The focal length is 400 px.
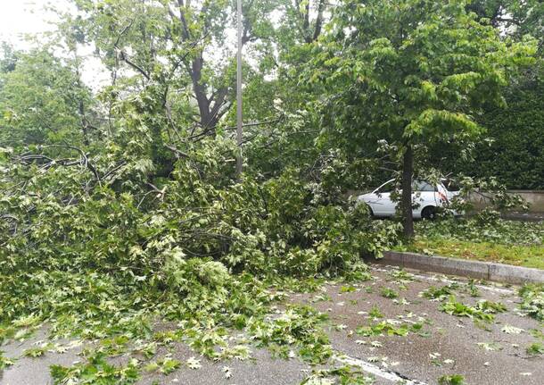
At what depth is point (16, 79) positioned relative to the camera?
49.0ft

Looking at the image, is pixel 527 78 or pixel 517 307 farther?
pixel 527 78

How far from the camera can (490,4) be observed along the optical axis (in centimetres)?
1295

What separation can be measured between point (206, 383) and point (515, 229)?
916cm

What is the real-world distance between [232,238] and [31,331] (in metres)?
2.98

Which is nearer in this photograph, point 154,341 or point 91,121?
point 154,341

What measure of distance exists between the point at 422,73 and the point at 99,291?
19.6 ft

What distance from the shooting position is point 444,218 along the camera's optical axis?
10.4 metres

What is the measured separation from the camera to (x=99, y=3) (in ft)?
26.4

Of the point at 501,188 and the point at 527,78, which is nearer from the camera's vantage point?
the point at 501,188

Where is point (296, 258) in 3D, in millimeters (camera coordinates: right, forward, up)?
(400, 6465, -1075)

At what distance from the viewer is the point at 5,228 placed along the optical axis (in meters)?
6.09

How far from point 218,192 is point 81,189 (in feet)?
7.92

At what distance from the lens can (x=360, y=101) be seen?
7.34 meters

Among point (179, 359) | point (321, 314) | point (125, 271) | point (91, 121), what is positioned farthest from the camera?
point (91, 121)

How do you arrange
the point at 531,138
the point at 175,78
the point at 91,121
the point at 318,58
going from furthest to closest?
1. the point at 91,121
2. the point at 531,138
3. the point at 175,78
4. the point at 318,58

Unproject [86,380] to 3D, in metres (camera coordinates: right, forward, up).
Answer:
(-1.46, 3.12, -1.47)

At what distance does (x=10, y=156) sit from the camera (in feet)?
22.9

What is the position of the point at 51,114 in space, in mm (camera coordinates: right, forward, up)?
(-7123, 12805, 2504)

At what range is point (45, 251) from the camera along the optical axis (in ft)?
19.6

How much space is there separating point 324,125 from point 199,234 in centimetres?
352

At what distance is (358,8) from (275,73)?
709 cm

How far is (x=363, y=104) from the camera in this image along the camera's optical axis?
23.8 feet
